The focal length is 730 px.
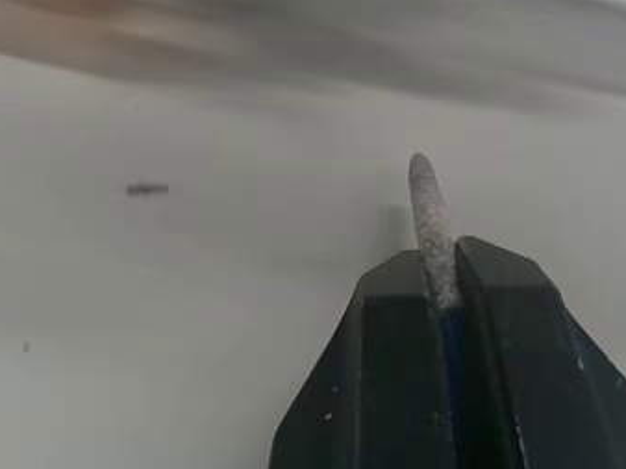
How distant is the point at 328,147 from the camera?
149 mm

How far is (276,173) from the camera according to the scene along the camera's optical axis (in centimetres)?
14.2

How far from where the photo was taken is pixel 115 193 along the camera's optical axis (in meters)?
0.135

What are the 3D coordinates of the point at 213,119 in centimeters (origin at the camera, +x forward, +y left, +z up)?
(15.2, 2.0, 2.4)

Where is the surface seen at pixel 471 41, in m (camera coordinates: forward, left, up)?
(0.189, -0.042, 0.051)

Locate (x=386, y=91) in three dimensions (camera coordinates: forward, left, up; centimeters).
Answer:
(16.6, -1.7, 3.3)

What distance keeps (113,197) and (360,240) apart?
0.147 feet

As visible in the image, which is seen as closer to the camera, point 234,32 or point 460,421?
point 460,421

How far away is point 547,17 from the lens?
209 mm

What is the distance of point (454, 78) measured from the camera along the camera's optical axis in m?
0.174

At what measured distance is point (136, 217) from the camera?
0.430 ft

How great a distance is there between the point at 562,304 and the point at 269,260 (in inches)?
2.42

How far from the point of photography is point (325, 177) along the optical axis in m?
0.143

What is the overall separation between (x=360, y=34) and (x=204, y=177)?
6.7cm

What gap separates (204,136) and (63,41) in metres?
0.046

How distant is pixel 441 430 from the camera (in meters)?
0.062

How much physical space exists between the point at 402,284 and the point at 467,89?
0.338ft

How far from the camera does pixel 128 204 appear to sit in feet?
0.437

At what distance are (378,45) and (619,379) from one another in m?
0.129
